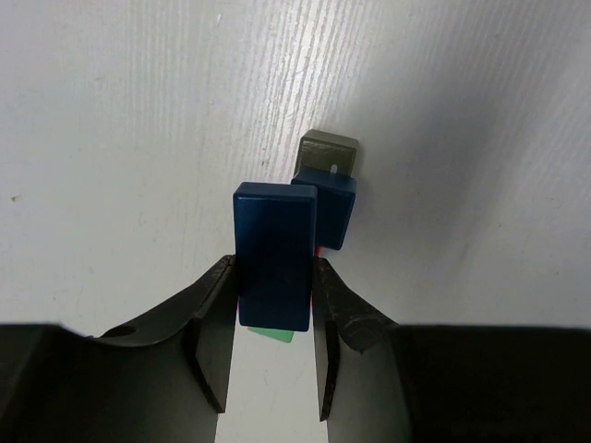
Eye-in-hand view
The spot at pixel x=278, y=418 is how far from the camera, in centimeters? Looks like 30.6 cm.
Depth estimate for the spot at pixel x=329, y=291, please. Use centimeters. 10.4 cm, roughly.
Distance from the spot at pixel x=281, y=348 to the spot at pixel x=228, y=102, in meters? I'd say 0.181 m.
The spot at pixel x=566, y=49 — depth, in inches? Depth: 6.9 in.
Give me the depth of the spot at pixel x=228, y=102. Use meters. I'd say 0.215 m.
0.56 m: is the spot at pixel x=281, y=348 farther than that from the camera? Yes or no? No.
